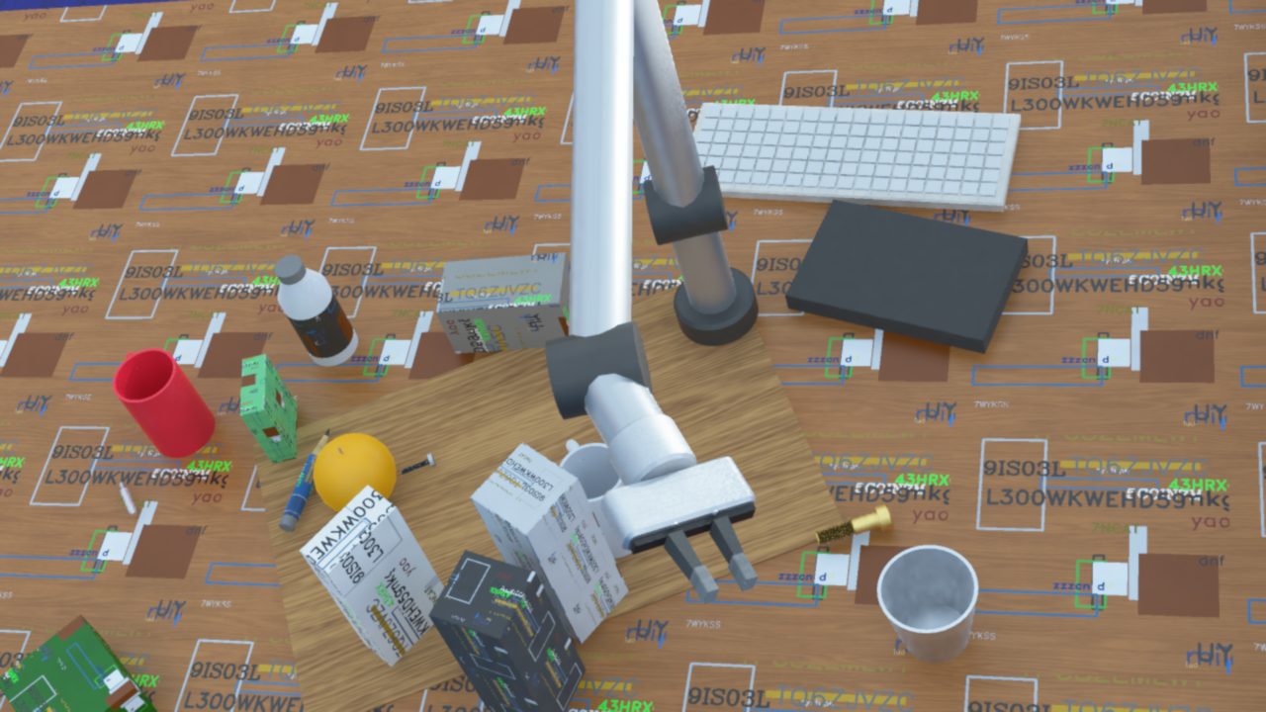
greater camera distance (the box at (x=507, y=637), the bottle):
The bottle
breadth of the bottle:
0.05 m
